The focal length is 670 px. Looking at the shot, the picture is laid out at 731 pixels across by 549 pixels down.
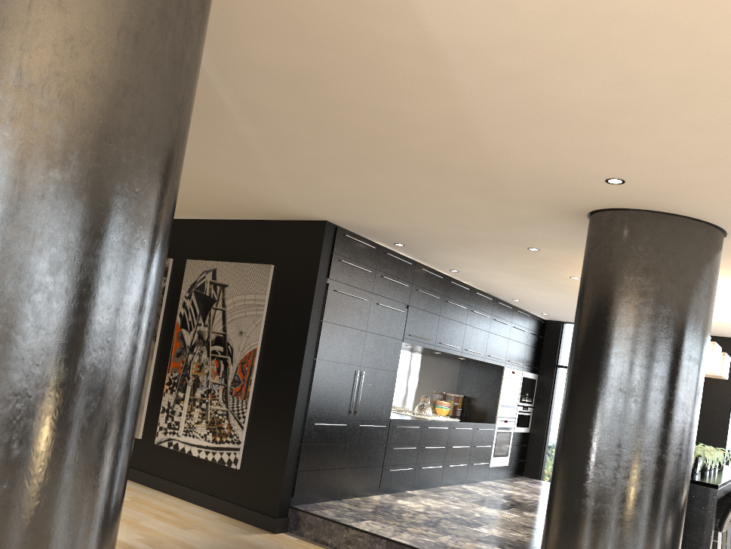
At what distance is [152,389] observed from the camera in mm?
6722

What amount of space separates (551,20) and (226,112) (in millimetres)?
1904

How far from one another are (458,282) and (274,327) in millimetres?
2817

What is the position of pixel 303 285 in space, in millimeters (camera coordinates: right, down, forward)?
(-545, 96, 5880)

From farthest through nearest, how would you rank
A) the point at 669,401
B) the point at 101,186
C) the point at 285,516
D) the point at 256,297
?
1. the point at 256,297
2. the point at 285,516
3. the point at 669,401
4. the point at 101,186

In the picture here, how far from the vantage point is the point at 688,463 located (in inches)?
159

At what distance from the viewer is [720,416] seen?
29.5ft

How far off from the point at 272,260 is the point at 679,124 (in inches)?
156

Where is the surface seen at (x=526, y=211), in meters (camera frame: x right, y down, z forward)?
(1.09, -0.42, 4.55)

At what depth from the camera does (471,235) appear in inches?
219

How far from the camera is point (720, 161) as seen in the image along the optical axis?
10.4ft

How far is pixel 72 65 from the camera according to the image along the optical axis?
3.46 ft

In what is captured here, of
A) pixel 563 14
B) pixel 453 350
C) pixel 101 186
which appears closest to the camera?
pixel 101 186

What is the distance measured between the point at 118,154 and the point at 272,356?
4916 mm

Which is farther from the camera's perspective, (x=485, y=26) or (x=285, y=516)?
(x=285, y=516)

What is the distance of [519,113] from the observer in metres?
3.02

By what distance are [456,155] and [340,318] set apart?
272cm

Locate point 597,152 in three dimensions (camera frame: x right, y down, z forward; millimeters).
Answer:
(1127, -590, 3315)

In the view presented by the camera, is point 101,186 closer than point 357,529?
Yes

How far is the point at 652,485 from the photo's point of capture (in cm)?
388

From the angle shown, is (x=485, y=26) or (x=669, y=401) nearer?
(x=485, y=26)

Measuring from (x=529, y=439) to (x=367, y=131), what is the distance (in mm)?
8016

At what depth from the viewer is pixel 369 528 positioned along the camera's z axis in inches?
210
